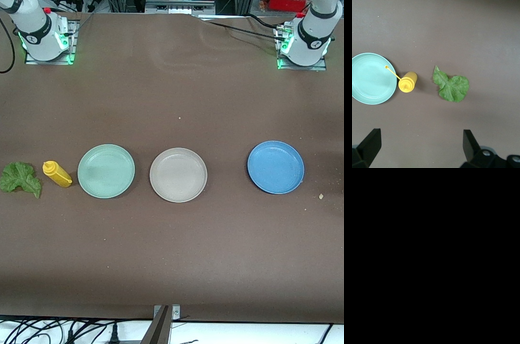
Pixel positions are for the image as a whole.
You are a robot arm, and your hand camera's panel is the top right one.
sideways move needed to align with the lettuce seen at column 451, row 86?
Right by 9 centimetres.

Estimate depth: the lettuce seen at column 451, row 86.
55 centimetres.

